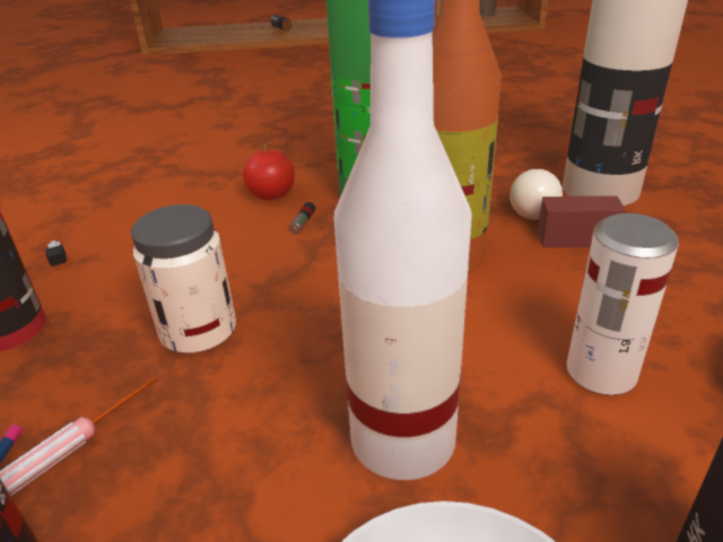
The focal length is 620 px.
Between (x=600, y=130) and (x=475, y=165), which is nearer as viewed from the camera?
(x=475, y=165)

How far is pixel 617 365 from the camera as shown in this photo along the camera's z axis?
45.1cm

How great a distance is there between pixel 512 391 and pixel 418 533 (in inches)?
6.31

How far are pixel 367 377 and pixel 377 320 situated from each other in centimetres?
4.9

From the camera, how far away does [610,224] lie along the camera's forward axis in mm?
423

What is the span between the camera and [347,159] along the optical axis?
27.09 inches

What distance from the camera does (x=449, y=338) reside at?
358 millimetres

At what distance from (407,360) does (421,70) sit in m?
0.160

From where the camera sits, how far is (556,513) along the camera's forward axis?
1.294 ft

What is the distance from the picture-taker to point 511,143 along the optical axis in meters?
0.858

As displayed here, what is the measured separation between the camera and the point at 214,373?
51.1cm

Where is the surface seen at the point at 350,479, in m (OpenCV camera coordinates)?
(-0.007, 0.142, 0.421)

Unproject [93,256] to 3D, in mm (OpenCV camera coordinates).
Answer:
(-289, -15, 665)

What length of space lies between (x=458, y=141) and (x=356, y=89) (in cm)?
15.7

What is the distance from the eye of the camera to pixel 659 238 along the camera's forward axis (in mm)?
406
